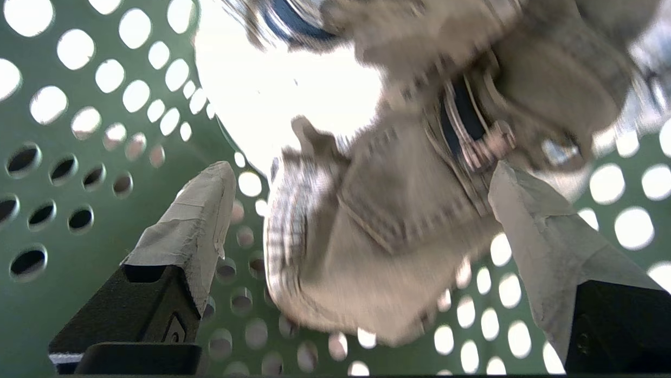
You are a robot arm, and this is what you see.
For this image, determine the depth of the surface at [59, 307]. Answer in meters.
0.188m
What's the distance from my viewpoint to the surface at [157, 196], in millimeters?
237mm
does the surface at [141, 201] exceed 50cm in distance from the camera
no
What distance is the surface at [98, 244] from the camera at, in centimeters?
20.3cm
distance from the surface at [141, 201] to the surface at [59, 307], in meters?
0.072m
